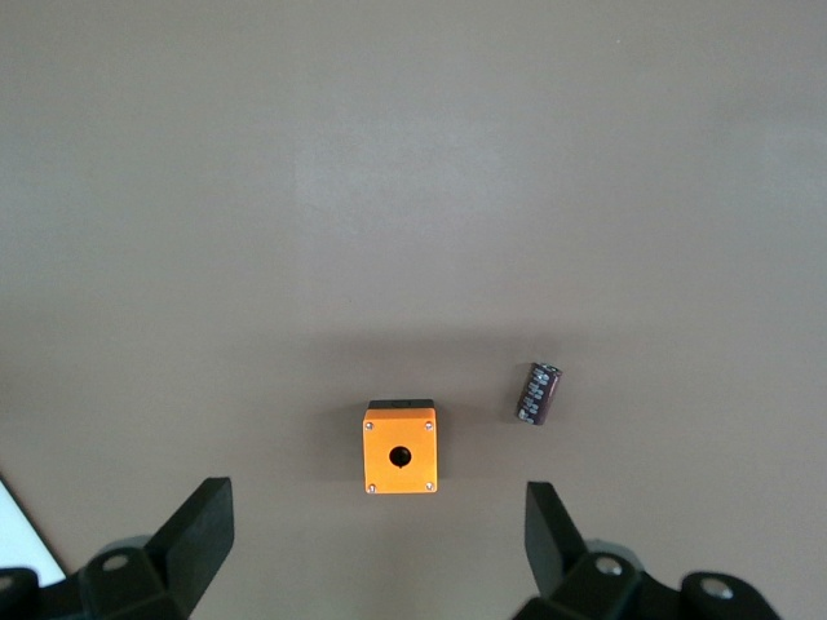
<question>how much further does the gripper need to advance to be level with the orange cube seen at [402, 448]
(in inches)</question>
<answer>13.1</answer>
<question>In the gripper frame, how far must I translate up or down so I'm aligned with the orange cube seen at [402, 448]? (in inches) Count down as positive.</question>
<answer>4.7</answer>
